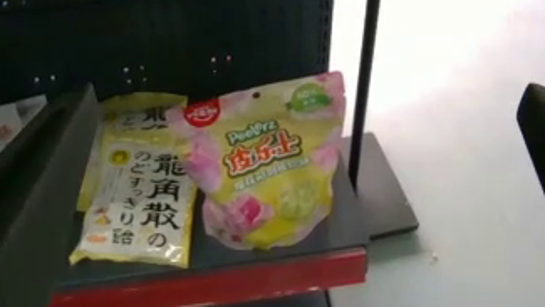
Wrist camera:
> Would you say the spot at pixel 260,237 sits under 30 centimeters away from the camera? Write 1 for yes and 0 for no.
0
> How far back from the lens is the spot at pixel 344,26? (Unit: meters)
1.669 meters.
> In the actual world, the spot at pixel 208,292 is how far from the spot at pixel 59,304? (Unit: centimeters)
Roughly 16.5 centimeters in a straight line.
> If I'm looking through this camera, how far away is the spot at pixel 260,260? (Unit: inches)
It's about 24.9 inches away.
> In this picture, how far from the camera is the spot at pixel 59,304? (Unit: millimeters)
That's 614 millimeters.
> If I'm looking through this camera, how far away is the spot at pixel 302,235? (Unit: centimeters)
That's 64.7 centimeters.
